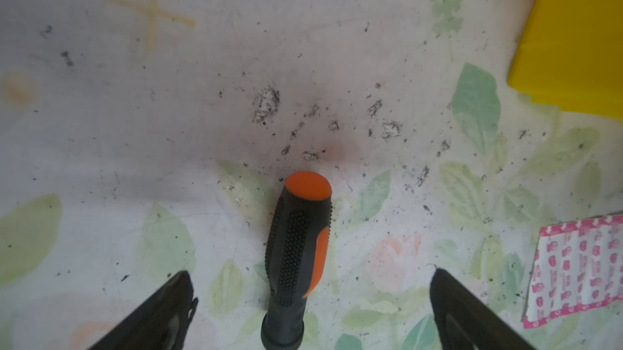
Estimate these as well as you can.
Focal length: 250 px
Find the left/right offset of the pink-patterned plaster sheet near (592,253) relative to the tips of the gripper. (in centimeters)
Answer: Right: 22.5 centimeters.
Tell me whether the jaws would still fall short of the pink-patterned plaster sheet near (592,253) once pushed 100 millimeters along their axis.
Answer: No.
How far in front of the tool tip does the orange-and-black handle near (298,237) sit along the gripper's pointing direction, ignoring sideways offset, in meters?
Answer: 0.021 meters.
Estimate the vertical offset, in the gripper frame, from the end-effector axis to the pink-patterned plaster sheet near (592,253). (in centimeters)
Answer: Down: 7.1 centimeters.
